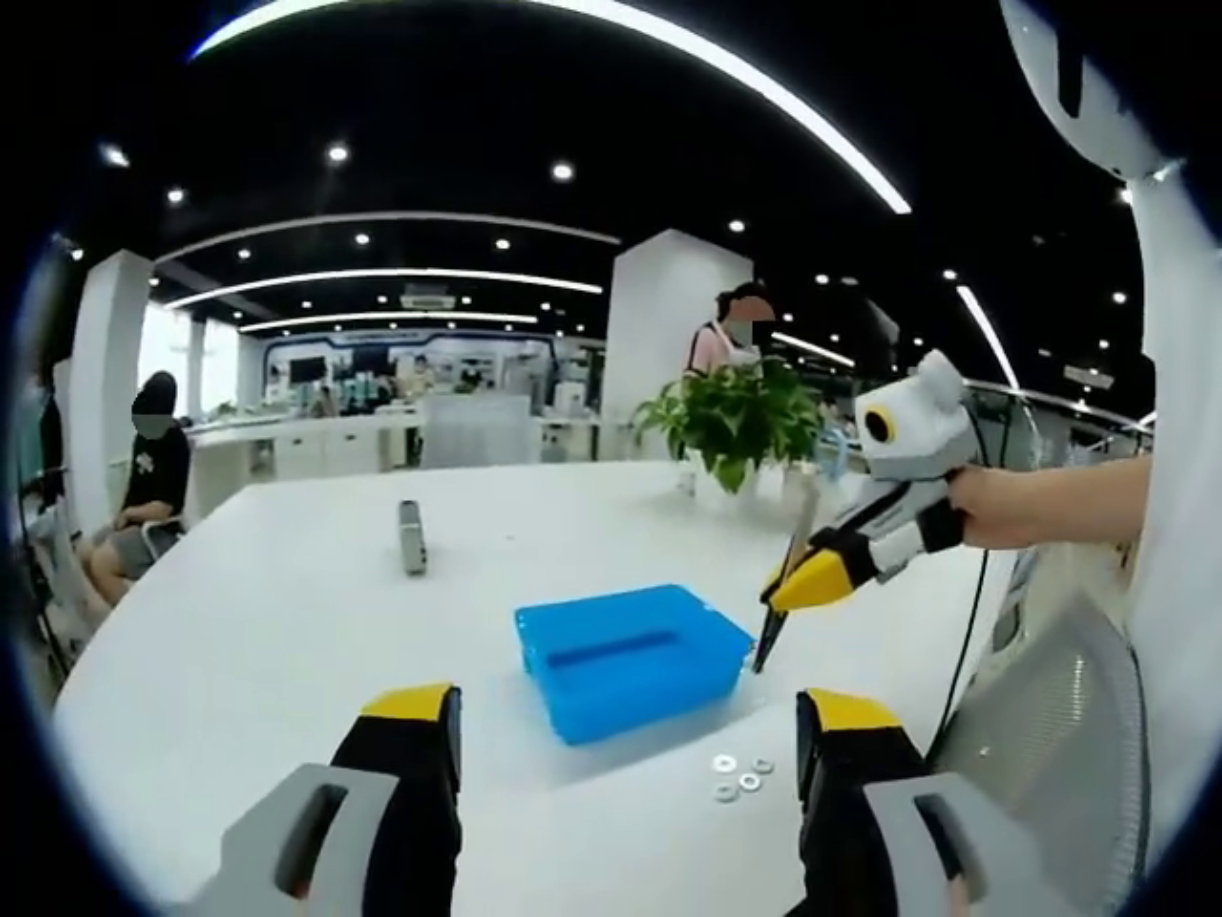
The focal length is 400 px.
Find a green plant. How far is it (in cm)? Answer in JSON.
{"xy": [749, 415], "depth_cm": 71.9}
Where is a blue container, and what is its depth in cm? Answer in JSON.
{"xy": [625, 660], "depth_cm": 34.6}
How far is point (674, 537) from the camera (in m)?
0.679
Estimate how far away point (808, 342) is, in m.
4.278
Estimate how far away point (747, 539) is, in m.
0.691
